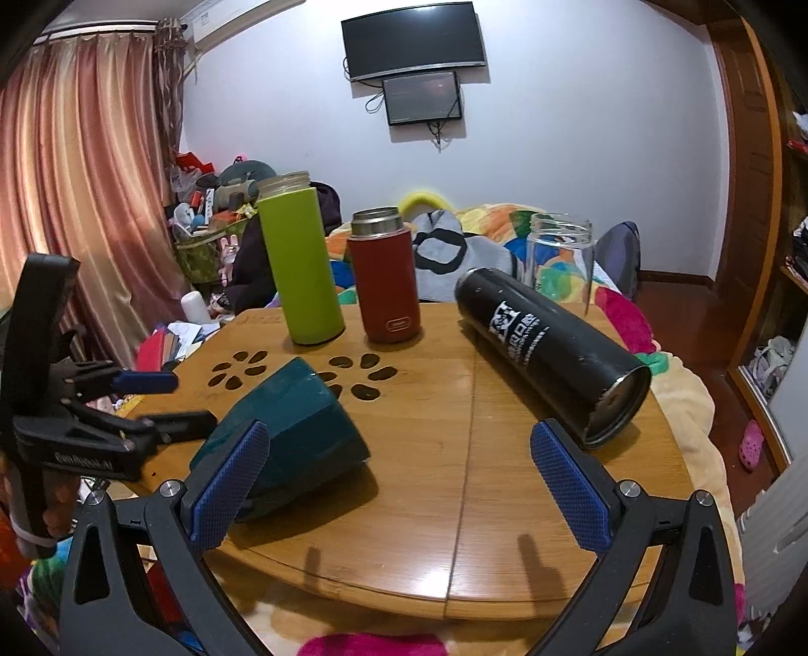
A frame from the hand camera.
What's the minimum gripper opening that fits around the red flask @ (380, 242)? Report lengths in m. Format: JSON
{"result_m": 0.056}
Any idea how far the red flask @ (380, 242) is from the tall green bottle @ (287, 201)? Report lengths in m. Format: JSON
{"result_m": 0.099}
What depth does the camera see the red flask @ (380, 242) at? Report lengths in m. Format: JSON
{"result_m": 0.263}
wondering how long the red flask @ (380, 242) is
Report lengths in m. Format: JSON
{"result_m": 0.128}
